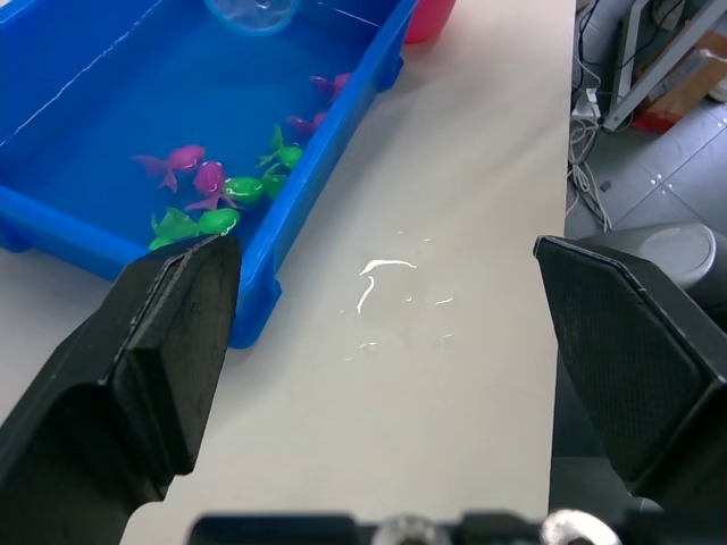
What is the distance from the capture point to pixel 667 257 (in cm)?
40.9

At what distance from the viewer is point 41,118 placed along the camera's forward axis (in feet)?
0.826

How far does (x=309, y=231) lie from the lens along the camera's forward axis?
28.6 centimetres

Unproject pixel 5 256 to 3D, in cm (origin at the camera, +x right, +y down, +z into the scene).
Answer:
(-19.5, -0.8, 23.8)

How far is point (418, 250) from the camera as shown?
311mm

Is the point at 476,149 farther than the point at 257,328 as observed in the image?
Yes

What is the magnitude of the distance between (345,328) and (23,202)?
0.169 m

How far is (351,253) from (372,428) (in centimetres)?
11.1

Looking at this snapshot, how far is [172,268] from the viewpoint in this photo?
0.070 m

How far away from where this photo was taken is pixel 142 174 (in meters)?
0.266

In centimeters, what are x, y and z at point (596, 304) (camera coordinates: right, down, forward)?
(4.0, 0.6, 7.7)

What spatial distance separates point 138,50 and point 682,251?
1.563 ft

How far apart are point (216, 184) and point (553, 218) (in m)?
0.242

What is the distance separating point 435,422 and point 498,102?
281mm

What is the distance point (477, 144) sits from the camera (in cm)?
36.0

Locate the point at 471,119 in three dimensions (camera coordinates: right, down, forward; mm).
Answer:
(89, -126, 371)

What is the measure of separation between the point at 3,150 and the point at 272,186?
0.145 m

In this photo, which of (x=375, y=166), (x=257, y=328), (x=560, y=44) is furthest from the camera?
(x=560, y=44)

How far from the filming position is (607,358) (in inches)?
2.87

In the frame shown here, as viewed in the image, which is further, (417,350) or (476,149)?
(476,149)

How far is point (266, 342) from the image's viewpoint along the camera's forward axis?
0.251 metres

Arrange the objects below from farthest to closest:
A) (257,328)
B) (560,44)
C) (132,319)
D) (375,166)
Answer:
(560,44) → (375,166) → (257,328) → (132,319)
